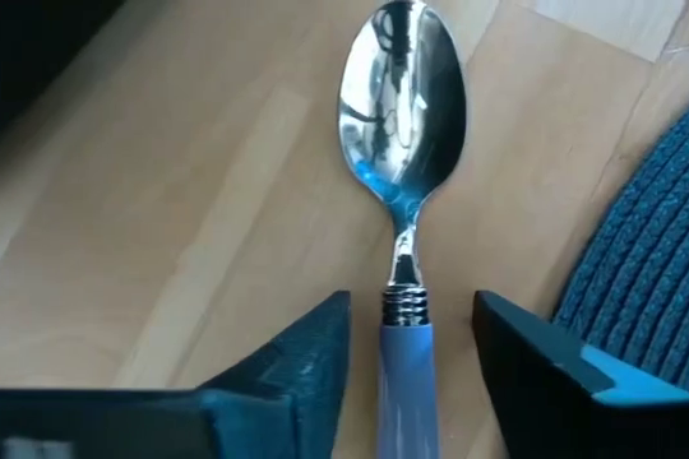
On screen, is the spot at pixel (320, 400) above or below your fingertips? Below.
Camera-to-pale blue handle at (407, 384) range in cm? 10.1 cm.
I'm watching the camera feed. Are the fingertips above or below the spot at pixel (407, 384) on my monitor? Above.
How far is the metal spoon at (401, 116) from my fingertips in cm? 5.0 cm.
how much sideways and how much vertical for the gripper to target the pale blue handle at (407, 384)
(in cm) 0.1 cm left; 1.4 cm down.
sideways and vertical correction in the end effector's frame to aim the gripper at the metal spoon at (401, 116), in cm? 0.3 cm left; 4.7 cm up.
